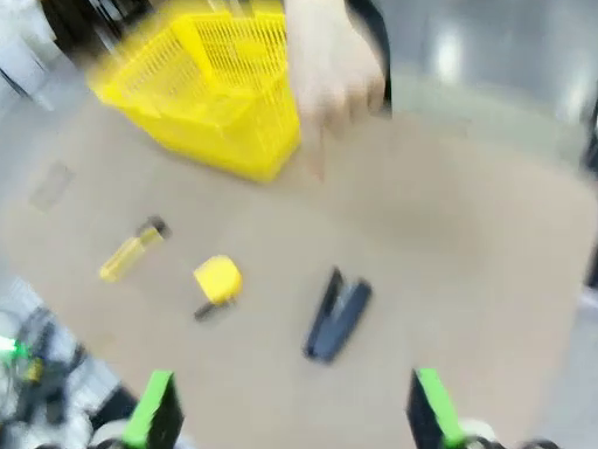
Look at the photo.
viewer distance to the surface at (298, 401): 492mm.
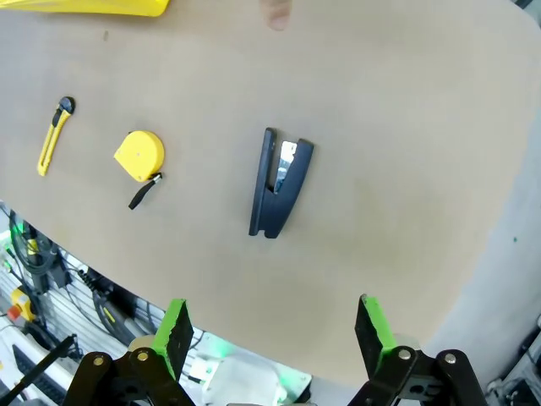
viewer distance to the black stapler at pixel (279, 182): 327mm.
